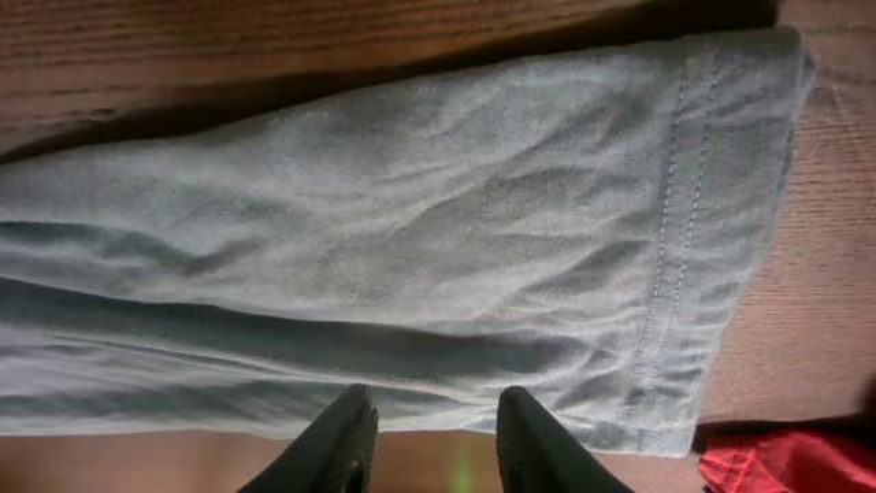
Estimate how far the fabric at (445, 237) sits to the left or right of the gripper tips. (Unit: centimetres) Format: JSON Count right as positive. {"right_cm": 0.3}
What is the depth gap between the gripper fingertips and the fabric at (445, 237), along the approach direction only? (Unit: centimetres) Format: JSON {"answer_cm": 5.3}
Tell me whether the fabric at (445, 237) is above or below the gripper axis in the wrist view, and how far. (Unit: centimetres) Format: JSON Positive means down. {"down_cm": -1.7}
